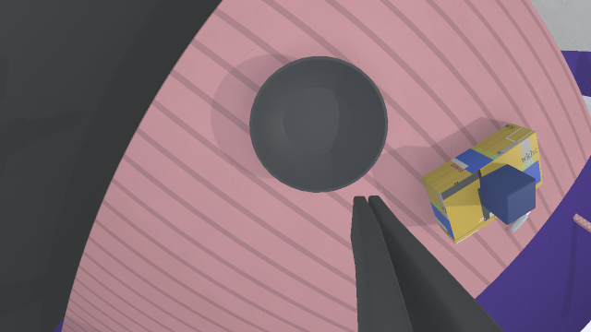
Determine whether the box seen at x=465, y=171 is located at a distance greater than 100 mm from the camera.
Options: Yes | No
-> Yes
The plug seen at x=519, y=222 closer than 250 mm to the lens?
Options: No | Yes
-> No
In this picture, how far from the camera is point x=381, y=179?
Options: 594 mm | 183 mm | 329 mm
-> 329 mm
